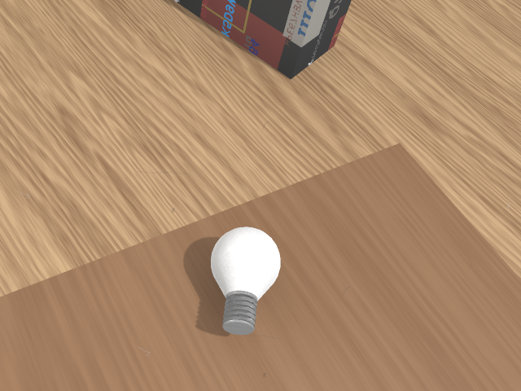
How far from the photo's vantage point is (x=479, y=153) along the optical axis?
0.349 m

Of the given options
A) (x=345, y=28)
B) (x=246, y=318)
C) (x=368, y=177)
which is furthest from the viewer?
(x=345, y=28)

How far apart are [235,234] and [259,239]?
1.1cm

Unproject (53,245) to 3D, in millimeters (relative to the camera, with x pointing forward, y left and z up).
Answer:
(253, 95, -23)

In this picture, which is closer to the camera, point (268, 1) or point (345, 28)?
point (268, 1)

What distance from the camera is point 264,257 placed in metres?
0.236

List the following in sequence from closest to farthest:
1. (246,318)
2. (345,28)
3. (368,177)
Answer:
1. (246,318)
2. (368,177)
3. (345,28)

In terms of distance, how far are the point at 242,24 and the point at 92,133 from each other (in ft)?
0.404

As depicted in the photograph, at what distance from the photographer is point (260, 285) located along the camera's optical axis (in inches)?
9.28

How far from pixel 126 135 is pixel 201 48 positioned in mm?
91

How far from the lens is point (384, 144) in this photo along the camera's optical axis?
33.7 centimetres

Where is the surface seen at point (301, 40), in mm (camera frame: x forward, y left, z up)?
(331, -25, 93)

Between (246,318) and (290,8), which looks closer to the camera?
(246,318)

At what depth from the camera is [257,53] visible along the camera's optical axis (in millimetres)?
359

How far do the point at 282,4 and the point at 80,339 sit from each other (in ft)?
0.707

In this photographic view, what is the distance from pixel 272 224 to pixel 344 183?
54 mm

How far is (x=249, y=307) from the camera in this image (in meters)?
0.229

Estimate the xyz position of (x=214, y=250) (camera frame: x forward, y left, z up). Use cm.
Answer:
(24.4, 2.0, -2.4)

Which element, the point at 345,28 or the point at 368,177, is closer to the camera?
the point at 368,177

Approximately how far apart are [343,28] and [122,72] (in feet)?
0.551

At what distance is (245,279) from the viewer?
0.233 m

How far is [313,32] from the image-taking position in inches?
13.24

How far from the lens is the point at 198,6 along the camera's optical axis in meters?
0.367
